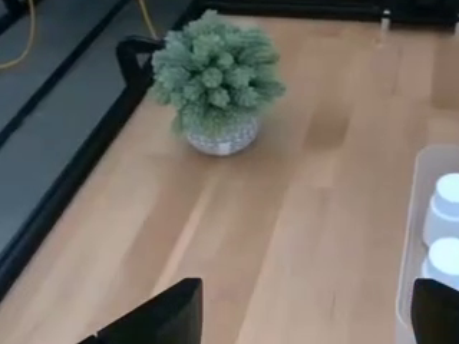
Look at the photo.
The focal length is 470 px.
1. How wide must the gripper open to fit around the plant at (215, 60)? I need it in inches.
5.4
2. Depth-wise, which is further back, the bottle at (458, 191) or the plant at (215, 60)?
plant
